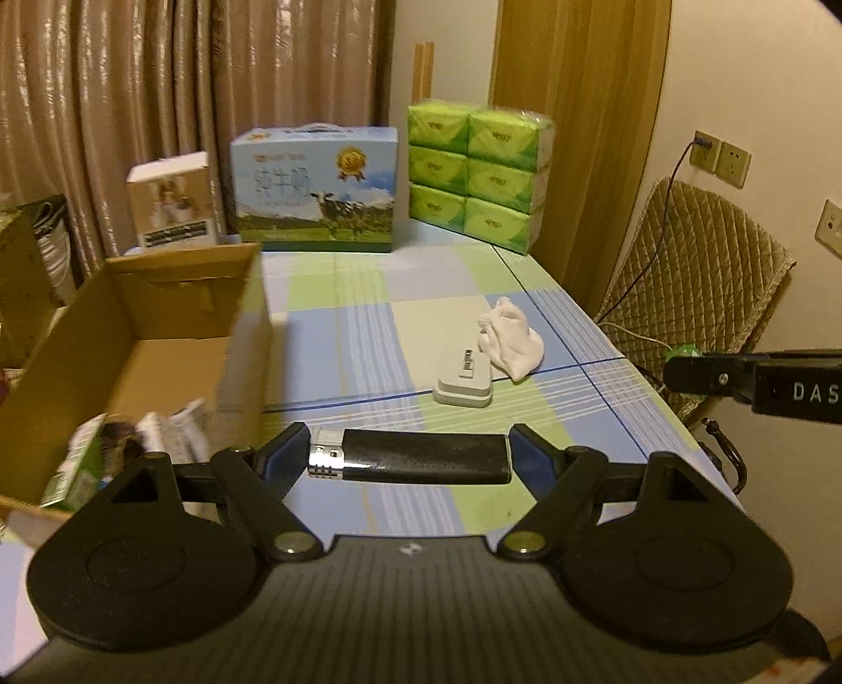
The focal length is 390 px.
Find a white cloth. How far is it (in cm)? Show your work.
Location: (507, 338)
Endpoints: (486, 313), (534, 367)
Span in pixels = sqrt((534 - 486)^2 + (367 - 313)^2) = 72 px
Actual span ≈ 8.9 cm
Distance = focal length * actual span / span in pixels = 390 * 8.9 / 72 = 48.2 cm
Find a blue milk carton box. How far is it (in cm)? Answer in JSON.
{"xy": [317, 186], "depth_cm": 59.7}
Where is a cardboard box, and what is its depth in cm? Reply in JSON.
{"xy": [168, 191], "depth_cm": 49.1}
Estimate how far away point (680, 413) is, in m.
0.75
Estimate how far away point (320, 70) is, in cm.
121.4
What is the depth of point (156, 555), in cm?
4.8
